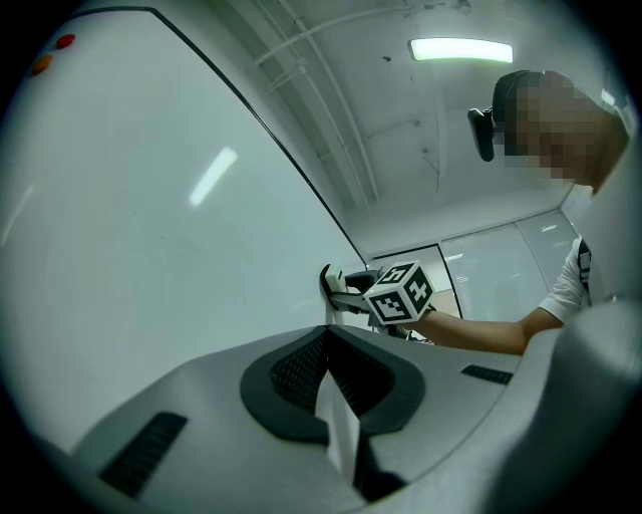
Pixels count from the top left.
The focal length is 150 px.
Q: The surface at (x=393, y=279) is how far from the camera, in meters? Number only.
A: 0.215
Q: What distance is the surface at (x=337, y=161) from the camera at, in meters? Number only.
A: 1.837
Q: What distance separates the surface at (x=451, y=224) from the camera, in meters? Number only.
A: 1.809
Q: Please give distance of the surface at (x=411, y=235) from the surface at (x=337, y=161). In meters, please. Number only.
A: 1.493
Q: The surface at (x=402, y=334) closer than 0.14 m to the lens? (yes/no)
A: No
